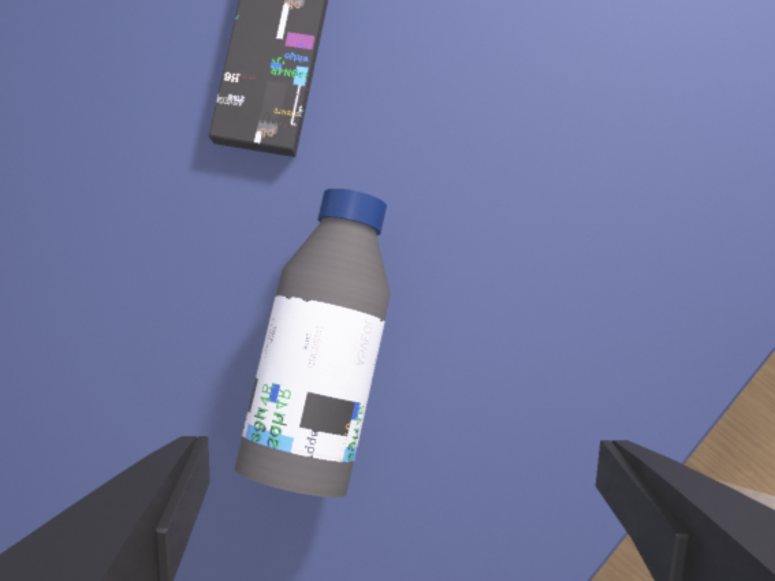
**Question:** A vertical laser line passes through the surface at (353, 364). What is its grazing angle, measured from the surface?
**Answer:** 48°

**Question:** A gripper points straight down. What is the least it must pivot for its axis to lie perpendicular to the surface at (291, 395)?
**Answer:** 11°

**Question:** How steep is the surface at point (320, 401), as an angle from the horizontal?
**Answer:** 17°

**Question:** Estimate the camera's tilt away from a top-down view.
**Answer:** 8°

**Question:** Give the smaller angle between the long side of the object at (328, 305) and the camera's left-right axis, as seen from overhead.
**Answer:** 78°

